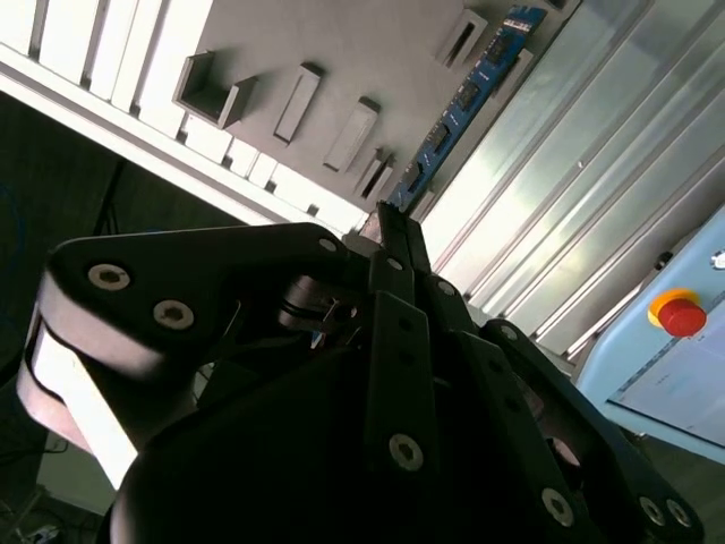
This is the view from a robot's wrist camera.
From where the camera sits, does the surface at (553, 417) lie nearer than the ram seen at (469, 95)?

yes

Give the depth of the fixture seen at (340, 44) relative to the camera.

30.7 centimetres

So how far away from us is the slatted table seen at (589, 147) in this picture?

33.4 centimetres

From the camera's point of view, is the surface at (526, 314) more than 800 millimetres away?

no

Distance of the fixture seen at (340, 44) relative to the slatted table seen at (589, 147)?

19.8 centimetres

